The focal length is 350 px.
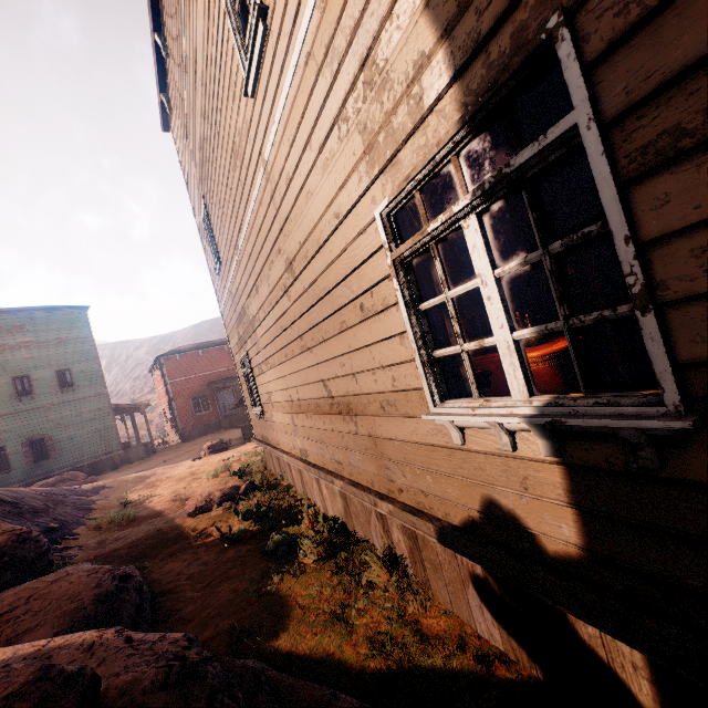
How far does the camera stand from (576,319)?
4.99 feet

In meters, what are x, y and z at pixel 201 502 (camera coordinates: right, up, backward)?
(-3.52, -3.44, -8.19)

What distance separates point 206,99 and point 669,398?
7728 millimetres

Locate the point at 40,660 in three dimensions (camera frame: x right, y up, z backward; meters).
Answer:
(-2.03, -1.99, -2.29)

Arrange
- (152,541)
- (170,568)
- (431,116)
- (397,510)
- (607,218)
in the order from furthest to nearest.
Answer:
(152,541)
(170,568)
(397,510)
(431,116)
(607,218)

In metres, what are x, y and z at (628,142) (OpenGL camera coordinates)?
(0.92, 0.71, -1.18)

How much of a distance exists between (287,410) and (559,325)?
531cm

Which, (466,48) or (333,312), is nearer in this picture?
(466,48)

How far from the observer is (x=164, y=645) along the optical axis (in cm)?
233

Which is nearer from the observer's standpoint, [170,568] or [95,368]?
[170,568]

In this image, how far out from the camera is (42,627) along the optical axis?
353 centimetres

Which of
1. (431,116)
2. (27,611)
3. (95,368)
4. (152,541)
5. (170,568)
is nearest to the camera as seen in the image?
(431,116)

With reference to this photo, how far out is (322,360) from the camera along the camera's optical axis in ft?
13.6

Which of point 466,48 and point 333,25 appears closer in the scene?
point 466,48

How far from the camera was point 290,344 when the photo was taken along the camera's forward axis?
523 centimetres

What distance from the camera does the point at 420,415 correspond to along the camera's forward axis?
2629mm

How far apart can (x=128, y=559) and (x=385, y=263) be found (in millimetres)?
7509

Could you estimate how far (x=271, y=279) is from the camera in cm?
522

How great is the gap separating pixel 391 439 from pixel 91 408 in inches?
1057

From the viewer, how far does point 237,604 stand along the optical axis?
13.7ft

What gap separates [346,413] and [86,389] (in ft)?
86.0

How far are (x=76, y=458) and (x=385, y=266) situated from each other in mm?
27367

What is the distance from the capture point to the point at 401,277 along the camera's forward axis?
2.45 m
